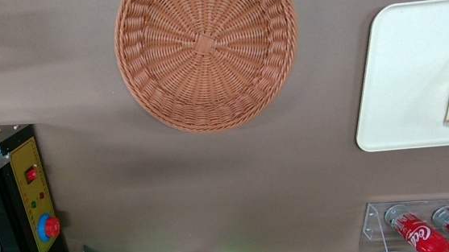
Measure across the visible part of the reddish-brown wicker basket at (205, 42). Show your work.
Actual size ≈ 28.9 cm
Opposite edges: (116, 53), (294, 53)
Size in the image = 294 − 116 = 178 px
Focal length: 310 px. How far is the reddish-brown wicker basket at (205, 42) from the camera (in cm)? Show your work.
Depth = focal length × actual size ÷ size in the image = 310 × 28.9 ÷ 178 = 50.3 cm
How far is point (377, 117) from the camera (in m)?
0.61
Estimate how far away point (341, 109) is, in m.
0.60
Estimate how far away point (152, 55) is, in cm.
55.1
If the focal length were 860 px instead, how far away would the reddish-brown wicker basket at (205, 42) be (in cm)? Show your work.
Depth = focal length × actual size ÷ size in the image = 860 × 28.9 ÷ 178 = 139.6 cm
